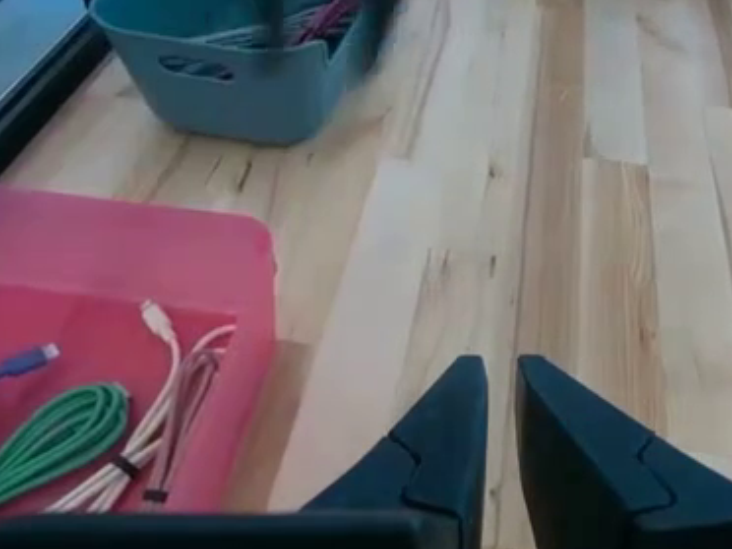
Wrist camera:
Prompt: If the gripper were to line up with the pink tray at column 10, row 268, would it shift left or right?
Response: left

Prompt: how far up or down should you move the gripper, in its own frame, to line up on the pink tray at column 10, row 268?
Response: down by 5.2 cm

